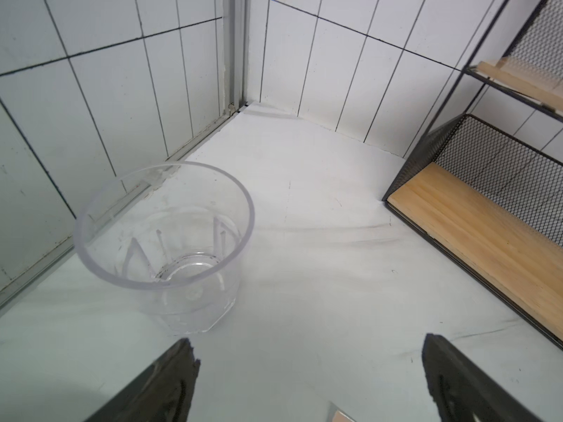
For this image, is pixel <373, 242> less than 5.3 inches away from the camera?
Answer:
No
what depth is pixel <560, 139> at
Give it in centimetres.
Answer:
Approx. 30.8 centimetres
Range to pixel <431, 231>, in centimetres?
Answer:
Approx. 28.4 centimetres
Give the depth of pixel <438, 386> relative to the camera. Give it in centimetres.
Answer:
Approx. 6.7 centimetres
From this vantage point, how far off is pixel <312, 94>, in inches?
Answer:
Approx. 16.6 inches
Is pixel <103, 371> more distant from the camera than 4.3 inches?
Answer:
Yes
